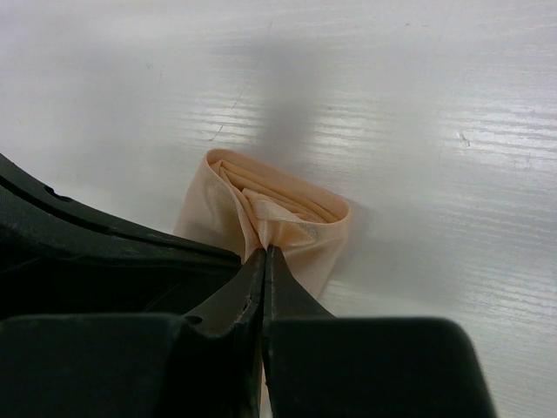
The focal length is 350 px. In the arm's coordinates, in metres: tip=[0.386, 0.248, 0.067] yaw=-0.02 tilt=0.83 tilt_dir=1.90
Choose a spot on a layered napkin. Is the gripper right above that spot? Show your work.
Layered napkin: pixel (244, 206)
Going straight down, the gripper lands at: (295, 240)
Gap right in the image ≈ -0.013 m
Gap up in the image ≈ 0.020 m
Image right, in the arm's axes = (cos(yaw), sin(yaw)) = (cos(-0.02), sin(-0.02)) = (1.000, -0.020)
Image up, in the arm's axes = (-sin(yaw), cos(yaw)) = (0.020, 1.000)
Move = gap right × image right + gap up × image up = -0.013 × (1.000, -0.020) + 0.020 × (0.020, 1.000) = (-0.013, 0.020) m
New position = tip + move = (0.386, 0.248) + (-0.013, 0.020) = (0.373, 0.268) m
Distance to move = √((-0.013)² + 0.020²) = 0.024 m
Lined up (within 0.02 m)? 0.024 ≥ 0.02, so no
